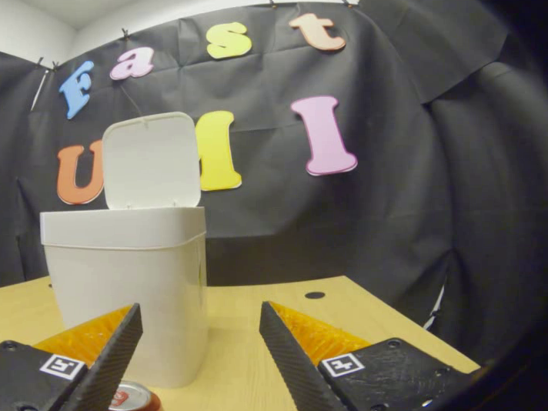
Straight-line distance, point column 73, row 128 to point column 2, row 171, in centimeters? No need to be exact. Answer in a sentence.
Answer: The 3D distance between point column 73, row 128 and point column 2, row 171 comes to 44 cm.
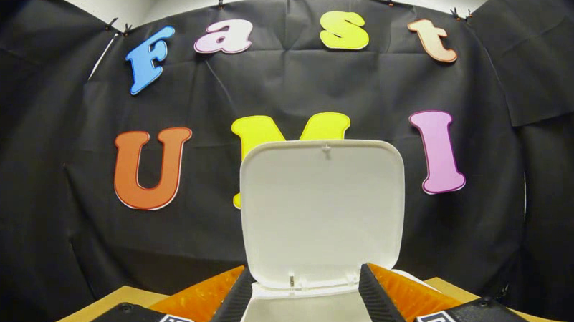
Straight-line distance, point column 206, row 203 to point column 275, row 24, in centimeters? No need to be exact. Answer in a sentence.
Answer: The 3D distance between point column 206, row 203 and point column 275, row 24 comes to 70 cm.
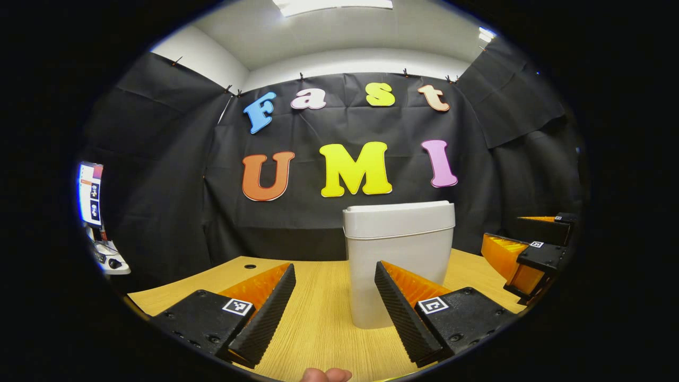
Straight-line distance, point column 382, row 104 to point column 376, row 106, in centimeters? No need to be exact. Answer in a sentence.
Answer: The 3D distance between point column 382, row 104 and point column 376, row 106 comes to 5 cm.
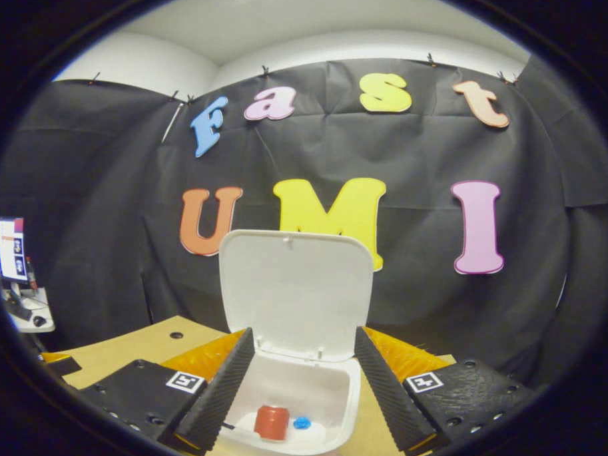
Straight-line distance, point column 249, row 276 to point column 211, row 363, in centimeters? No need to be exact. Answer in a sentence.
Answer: The 3D distance between point column 249, row 276 and point column 211, row 363 comes to 16 cm.
